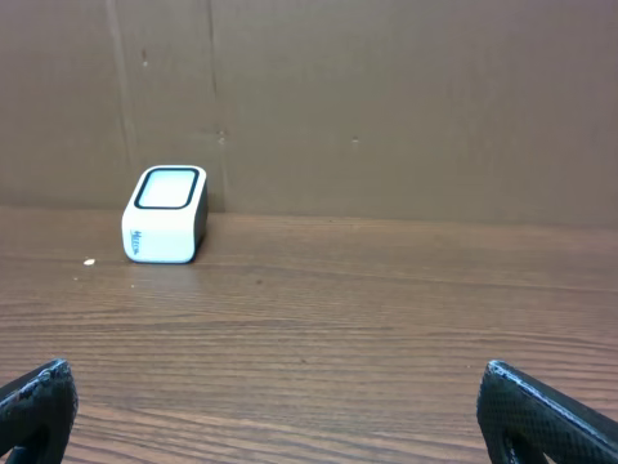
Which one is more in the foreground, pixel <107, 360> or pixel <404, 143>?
pixel <107, 360>

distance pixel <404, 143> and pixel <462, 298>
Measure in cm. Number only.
23.8

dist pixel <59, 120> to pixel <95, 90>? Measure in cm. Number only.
8.2

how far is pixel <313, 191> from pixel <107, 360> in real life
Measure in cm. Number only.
37.5

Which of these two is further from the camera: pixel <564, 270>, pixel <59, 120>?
pixel <59, 120>

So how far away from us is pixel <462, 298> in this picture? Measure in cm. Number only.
45.4

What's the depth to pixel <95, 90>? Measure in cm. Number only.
58.8

